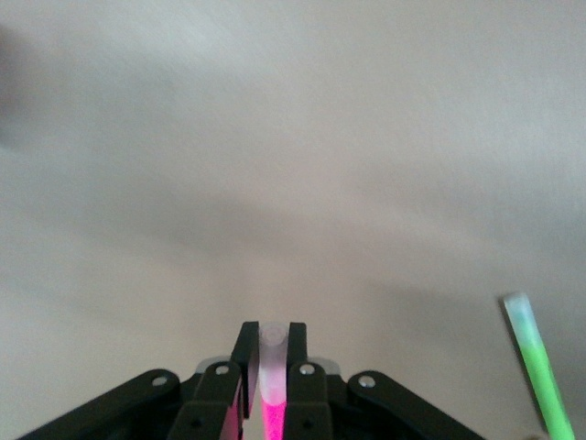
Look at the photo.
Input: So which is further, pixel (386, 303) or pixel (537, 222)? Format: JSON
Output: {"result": "pixel (386, 303)"}
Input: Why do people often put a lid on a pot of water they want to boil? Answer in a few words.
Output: To keep the heat in
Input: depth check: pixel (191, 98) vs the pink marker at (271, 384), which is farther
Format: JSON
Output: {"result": "pixel (191, 98)"}
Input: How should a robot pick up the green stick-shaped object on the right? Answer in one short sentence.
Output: Line the jaws up across its narrow width and squeeze gently so it doesn't roll or slip.
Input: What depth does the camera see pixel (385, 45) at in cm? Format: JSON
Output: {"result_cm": 21.7}
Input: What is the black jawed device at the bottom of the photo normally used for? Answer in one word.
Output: Gripping
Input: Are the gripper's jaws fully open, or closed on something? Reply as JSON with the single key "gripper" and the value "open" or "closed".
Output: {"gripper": "closed"}
